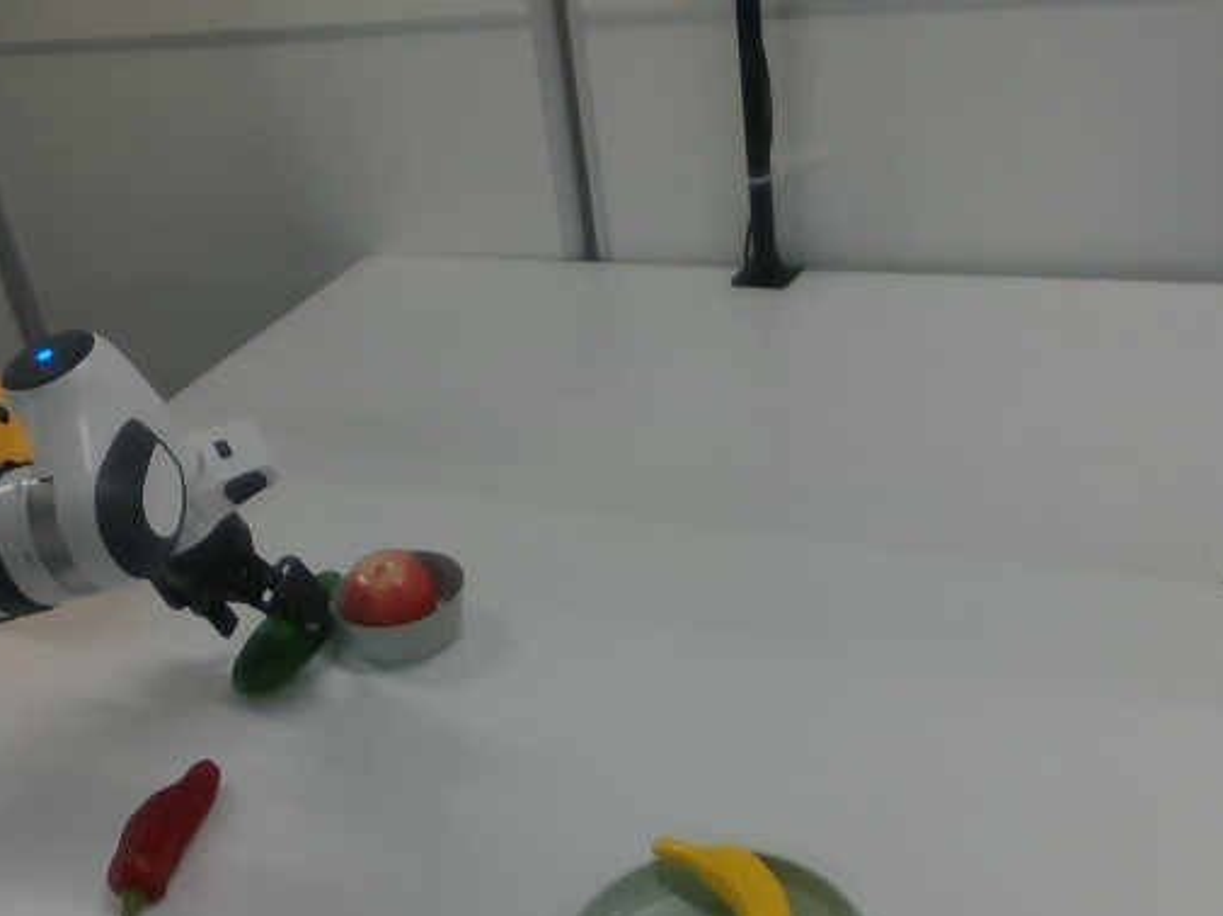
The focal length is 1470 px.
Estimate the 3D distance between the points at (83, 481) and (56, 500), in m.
0.02
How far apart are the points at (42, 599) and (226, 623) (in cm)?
28.6
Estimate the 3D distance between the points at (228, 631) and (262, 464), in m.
0.23
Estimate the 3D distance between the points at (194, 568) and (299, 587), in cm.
8.6
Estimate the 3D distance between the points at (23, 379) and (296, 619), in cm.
30.9
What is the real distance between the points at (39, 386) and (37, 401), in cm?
1.0
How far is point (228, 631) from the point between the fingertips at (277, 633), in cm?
4.5
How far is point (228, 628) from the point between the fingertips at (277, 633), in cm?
4.5
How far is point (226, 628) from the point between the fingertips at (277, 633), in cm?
4.6
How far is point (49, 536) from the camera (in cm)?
96.3
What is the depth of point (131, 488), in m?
0.97
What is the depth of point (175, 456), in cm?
107.3
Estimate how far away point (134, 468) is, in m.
0.98
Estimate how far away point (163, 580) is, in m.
1.22
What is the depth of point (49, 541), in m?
0.96
